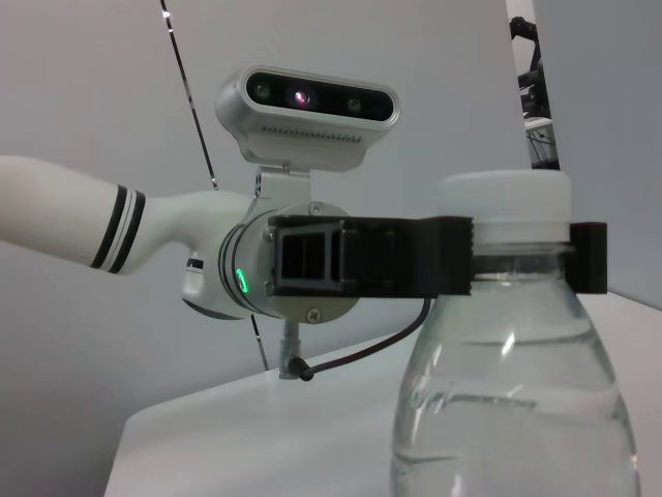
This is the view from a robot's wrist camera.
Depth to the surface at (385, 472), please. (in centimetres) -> Its depth is about 50.9 centimetres.
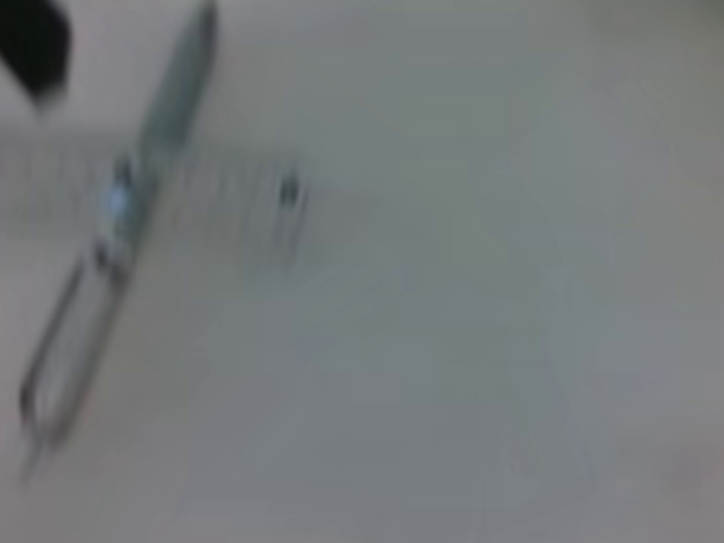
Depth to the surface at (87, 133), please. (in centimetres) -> Its depth is about 31.2 centimetres.
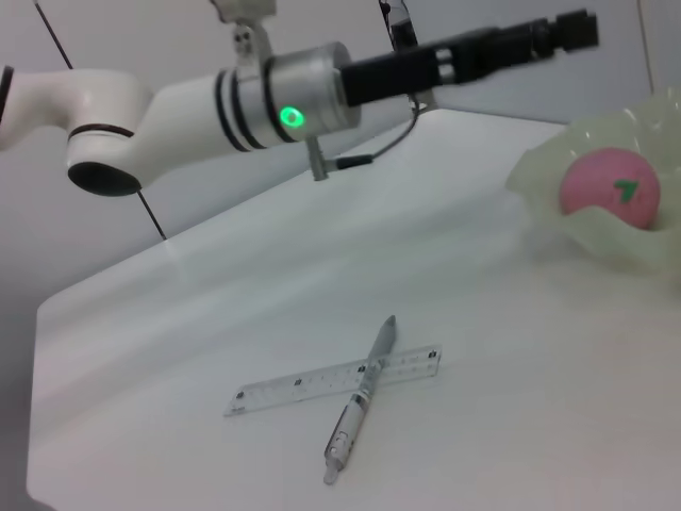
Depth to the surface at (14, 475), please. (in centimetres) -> Its depth is about 84.8 centimetres.
